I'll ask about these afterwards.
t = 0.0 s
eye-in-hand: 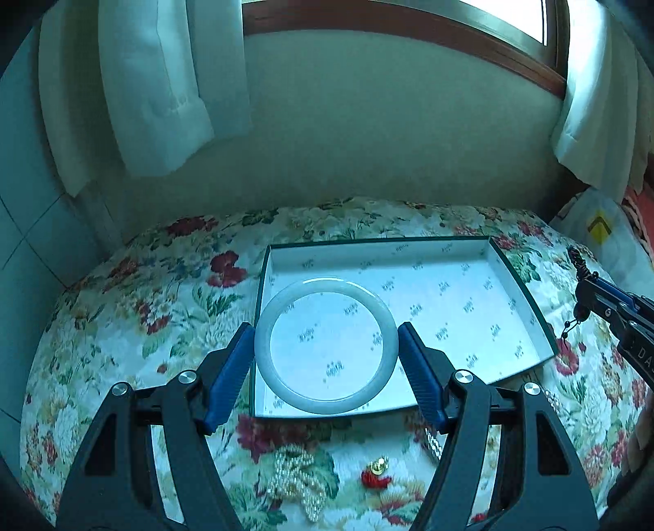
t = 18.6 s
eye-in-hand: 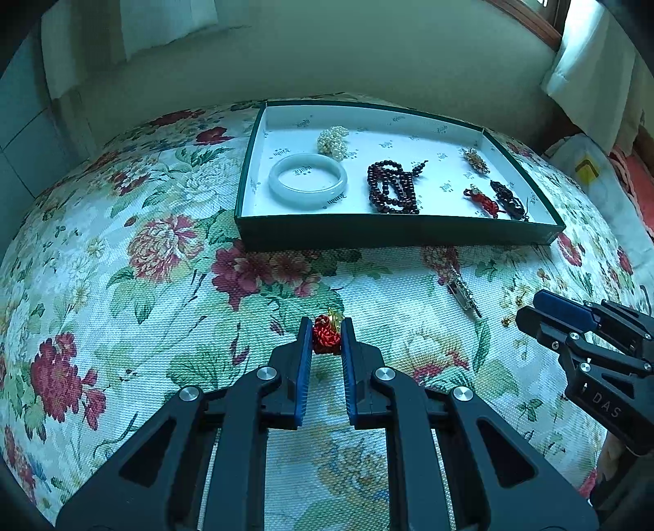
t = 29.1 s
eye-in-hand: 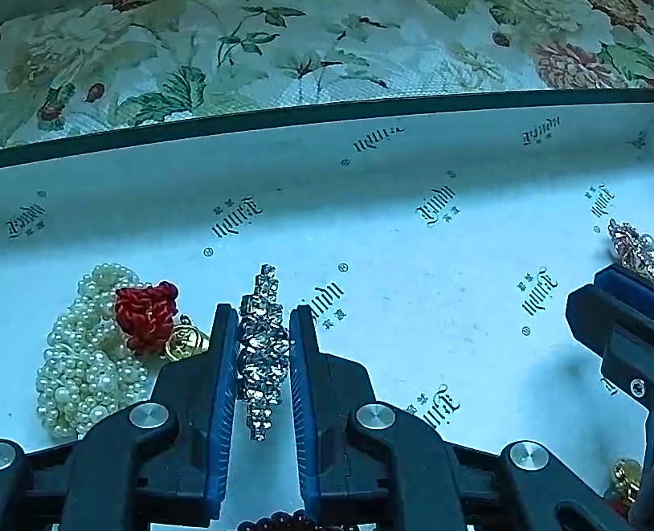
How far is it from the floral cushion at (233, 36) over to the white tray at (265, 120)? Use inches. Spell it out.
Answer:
four inches
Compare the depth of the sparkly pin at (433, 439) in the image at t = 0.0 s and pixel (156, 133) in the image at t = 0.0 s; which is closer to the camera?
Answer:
the sparkly pin at (433, 439) in the image at t = 0.0 s
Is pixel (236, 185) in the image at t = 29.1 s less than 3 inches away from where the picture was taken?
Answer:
no
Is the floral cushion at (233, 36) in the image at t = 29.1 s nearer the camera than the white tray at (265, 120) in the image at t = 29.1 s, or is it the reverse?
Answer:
the white tray
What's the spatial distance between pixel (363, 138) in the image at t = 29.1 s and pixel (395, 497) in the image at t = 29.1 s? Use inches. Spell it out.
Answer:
five inches
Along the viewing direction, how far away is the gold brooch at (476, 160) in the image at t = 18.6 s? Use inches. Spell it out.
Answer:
eleven inches
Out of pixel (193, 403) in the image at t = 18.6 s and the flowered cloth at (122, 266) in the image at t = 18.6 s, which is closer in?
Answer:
pixel (193, 403) in the image at t = 18.6 s
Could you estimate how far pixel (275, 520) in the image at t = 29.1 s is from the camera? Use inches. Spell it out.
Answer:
four inches
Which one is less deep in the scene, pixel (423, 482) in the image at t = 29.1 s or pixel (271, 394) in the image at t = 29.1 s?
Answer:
pixel (423, 482) in the image at t = 29.1 s
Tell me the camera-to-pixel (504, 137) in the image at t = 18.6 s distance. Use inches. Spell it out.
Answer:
eighteen inches
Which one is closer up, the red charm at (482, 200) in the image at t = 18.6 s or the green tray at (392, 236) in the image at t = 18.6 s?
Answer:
the green tray
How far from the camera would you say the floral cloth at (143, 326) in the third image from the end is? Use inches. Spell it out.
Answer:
ten inches
